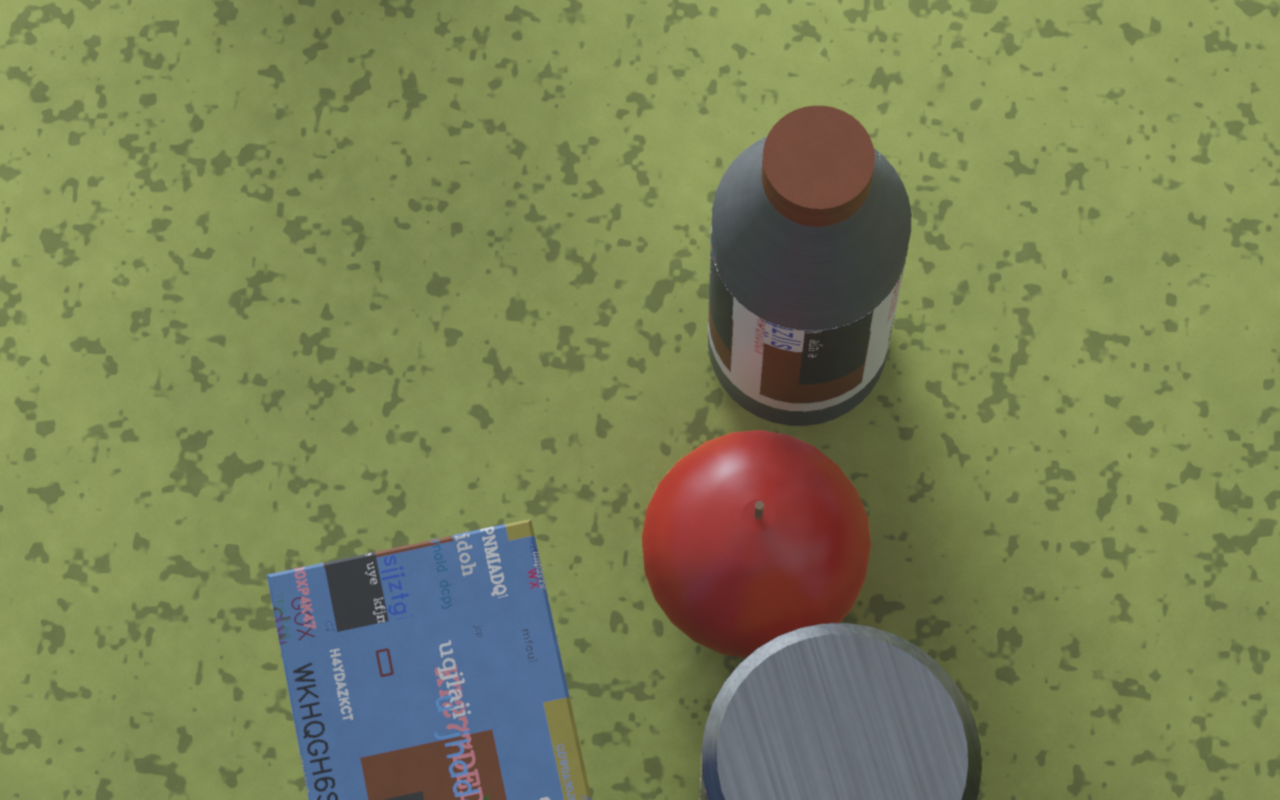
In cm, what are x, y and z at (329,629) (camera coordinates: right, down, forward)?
(-6.4, 4.7, 63.4)

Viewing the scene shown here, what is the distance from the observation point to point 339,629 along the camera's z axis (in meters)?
0.634

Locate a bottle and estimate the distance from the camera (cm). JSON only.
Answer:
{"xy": [806, 268], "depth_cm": 84.5}

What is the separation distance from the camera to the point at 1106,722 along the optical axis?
0.923 m

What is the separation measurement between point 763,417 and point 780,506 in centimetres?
7.6

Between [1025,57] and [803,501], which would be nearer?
[803,501]

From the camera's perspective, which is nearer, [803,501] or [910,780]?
[910,780]

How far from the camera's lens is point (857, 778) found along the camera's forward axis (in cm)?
80.7

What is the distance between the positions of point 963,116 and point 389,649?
411 millimetres

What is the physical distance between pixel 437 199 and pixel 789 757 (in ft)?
0.832

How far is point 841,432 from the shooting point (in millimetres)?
953

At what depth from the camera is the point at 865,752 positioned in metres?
0.809

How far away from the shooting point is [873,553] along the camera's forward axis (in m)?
0.941

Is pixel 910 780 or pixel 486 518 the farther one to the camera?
pixel 486 518

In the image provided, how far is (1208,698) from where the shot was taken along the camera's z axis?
0.925 metres

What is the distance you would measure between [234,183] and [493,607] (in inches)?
14.83

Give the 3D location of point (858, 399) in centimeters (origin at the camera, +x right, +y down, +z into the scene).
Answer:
(6.7, 0.0, 95.0)

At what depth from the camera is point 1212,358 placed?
95.9cm
